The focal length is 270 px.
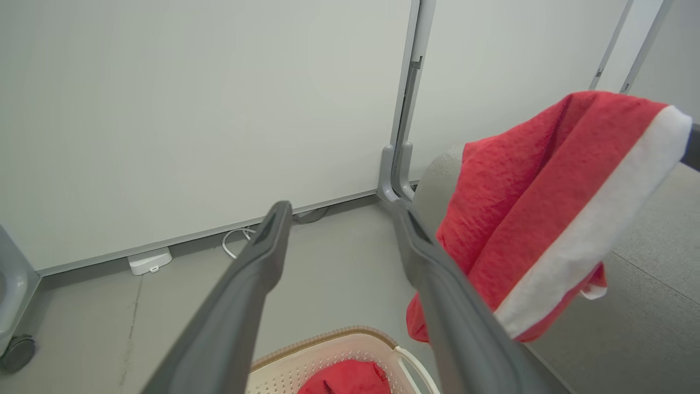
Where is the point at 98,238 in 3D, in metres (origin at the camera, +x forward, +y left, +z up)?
(0.589, 0.578, -0.114)

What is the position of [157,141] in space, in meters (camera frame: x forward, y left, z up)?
(0.554, 0.407, 0.101)

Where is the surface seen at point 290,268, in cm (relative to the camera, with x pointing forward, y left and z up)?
(71.8, 16.1, -21.4)

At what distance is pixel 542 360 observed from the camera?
416 mm

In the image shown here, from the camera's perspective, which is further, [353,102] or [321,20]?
[353,102]

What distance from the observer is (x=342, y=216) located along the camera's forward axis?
3.013 ft

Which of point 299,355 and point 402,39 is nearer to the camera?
point 299,355

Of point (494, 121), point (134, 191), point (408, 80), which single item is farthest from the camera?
point (494, 121)

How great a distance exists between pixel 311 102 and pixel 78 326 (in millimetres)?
723

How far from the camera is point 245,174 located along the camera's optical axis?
68.3 cm

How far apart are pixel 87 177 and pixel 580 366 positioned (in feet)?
3.035

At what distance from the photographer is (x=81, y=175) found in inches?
20.29

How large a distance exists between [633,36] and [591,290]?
155.2cm

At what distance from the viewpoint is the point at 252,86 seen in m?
0.588

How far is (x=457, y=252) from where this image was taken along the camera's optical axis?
8.58 inches

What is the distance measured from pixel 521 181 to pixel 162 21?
0.612 m

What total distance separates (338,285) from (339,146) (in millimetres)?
383

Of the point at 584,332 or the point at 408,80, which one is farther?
the point at 408,80

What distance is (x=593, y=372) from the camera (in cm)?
34.9

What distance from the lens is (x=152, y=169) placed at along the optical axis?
0.575 m

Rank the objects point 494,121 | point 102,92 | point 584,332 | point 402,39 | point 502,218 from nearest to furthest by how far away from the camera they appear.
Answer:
1. point 502,218
2. point 584,332
3. point 102,92
4. point 402,39
5. point 494,121

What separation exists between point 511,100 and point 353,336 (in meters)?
1.044

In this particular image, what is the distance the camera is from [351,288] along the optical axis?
0.675m
